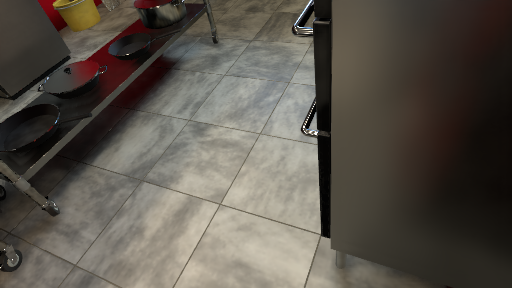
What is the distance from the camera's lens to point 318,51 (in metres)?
0.537

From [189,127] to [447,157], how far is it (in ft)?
4.715

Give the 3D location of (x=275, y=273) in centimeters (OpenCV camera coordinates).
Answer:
(7.1, 47.3, 115.8)

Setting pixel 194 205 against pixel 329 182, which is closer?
pixel 329 182

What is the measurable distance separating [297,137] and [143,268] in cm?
91.4

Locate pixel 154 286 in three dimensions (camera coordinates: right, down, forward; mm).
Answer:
(-384, 539, 1199)

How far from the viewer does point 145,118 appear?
193.4 cm

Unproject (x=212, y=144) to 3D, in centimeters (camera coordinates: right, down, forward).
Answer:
(-23.1, 0.3, 167.9)

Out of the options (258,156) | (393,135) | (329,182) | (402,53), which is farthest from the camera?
(258,156)

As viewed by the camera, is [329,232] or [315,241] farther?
[315,241]

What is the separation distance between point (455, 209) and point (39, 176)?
1926 mm

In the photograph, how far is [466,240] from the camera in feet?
2.350

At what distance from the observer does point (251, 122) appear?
1748 mm

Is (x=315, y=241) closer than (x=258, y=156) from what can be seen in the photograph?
Yes

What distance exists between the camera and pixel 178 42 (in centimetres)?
256.2

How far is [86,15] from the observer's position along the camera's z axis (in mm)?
3022

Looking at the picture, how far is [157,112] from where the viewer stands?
1.956m

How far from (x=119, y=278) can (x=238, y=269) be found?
477 millimetres

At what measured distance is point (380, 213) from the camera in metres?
0.774

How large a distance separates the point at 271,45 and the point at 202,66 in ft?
1.699

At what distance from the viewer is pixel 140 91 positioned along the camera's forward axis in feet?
7.064

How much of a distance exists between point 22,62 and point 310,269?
8.110 feet

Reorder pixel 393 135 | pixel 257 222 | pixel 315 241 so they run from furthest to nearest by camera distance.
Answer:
pixel 257 222 → pixel 315 241 → pixel 393 135
